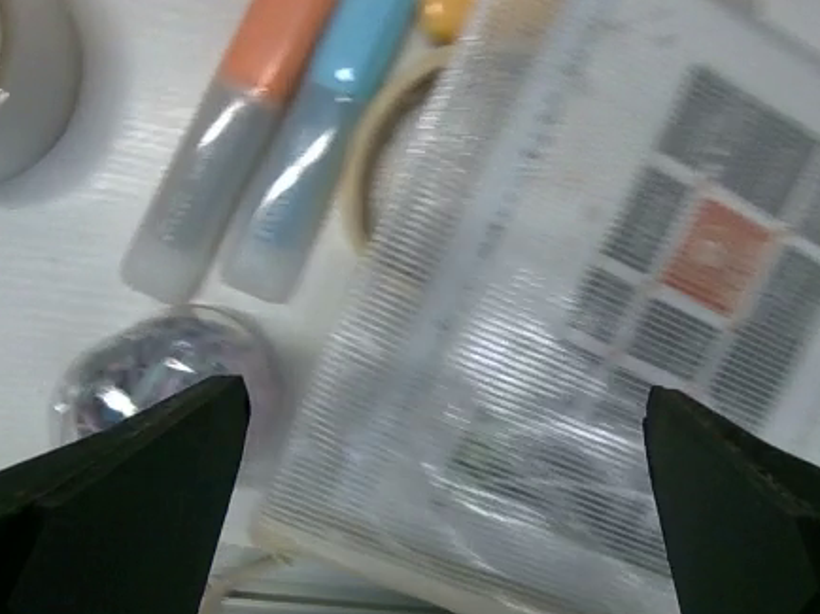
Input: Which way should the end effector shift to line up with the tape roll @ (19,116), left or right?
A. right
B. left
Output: B
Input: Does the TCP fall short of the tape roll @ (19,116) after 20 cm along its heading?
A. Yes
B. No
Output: B
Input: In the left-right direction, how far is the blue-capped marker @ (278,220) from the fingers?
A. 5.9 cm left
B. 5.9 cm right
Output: A
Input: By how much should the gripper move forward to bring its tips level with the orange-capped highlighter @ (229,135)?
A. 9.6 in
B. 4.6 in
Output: B
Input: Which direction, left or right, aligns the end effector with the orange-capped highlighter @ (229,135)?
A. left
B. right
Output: A
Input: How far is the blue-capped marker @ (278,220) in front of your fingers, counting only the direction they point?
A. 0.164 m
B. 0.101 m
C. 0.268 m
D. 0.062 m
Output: B
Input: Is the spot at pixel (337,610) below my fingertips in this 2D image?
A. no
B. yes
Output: B
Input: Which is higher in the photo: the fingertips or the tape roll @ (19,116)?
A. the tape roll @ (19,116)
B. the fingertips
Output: A
